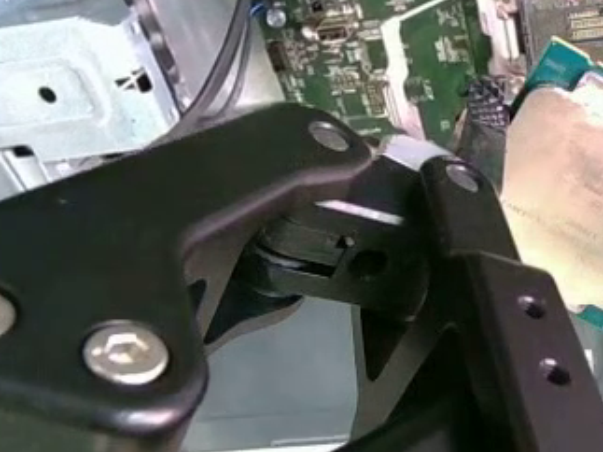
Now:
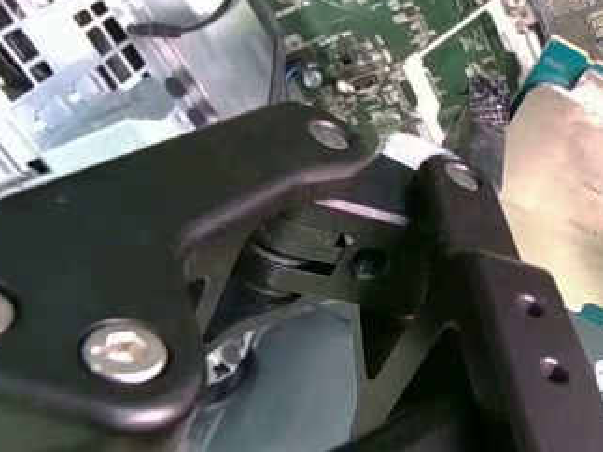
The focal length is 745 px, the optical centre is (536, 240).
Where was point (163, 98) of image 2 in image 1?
[116, 4]
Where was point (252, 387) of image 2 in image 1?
hidden
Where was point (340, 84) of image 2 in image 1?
[305, 31]
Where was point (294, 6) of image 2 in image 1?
out of view
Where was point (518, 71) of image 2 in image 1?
[490, 55]
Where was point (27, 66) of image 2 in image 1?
out of view
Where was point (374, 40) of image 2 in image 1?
out of view
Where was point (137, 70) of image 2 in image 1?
out of view
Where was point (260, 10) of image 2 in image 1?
out of view
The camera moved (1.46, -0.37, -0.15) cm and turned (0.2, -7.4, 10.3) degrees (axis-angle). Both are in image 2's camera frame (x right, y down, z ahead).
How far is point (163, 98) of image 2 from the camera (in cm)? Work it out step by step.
Same point in image 1: (116, 4)
Lens distortion: too large to triangulate
Estimated depth ≈ 26.9 cm
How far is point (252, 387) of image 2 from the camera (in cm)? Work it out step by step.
Same point in image 1: hidden, so can't triangulate
Estimated depth ≈ 35.9 cm
